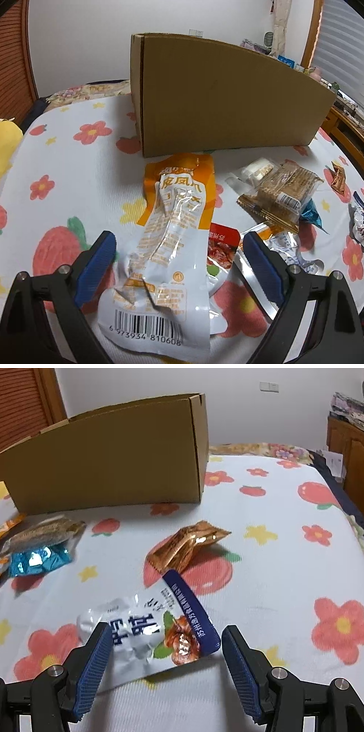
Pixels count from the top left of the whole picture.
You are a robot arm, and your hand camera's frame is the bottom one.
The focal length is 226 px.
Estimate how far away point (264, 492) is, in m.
0.260
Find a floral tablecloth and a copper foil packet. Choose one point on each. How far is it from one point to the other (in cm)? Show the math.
Floral tablecloth: at (302, 561), depth ≈ 17.1 cm
Copper foil packet: at (188, 546), depth ≈ 18.2 cm
Difference in the image plane ≈ 10.1 cm
Depth difference = 18.2 - 17.1 = 1.1 cm
Distance = √(difference in the image plane² + depth difference²) = √(10.1² + 1.1²) = 10.2 cm
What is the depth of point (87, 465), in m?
0.240
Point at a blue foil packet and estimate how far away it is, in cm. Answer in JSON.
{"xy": [41, 561], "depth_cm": 20.3}
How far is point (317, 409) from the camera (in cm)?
131.7
